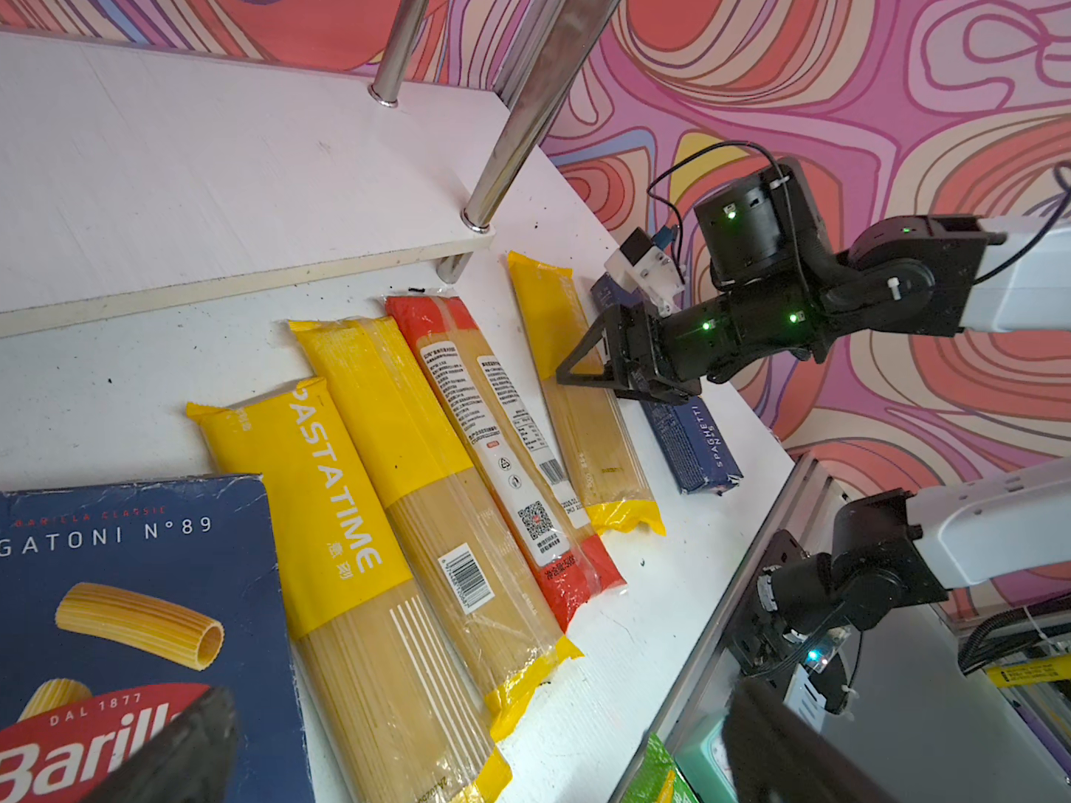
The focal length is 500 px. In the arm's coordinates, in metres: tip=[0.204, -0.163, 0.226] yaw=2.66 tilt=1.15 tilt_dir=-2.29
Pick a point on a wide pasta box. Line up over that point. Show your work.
Wide pasta box: pixel (32, 622)
Spot straight below the gripper: (301, 775)
Gap right in the image: about -0.107 m
Gap up in the image: about 0.045 m
Image right, in the arm's axes = (cos(yaw), sin(yaw)) = (cos(2.66), sin(2.66)) = (-0.886, 0.463)
Image up, in the arm's axes = (-sin(yaw), cos(yaw)) = (-0.463, -0.886)
Move = gap right * image right + gap up * image up = -0.107 * (-0.886, 0.463) + 0.045 * (-0.463, -0.886) = (0.074, -0.089) m
New position = tip + move = (0.204, -0.163) + (0.074, -0.089) = (0.278, -0.252) m
Length of the move = sqrt(0.074^2 + (-0.089)^2) = 0.116 m
Lined up before moving (within 0.02 m)? 0.116 >= 0.02, so no
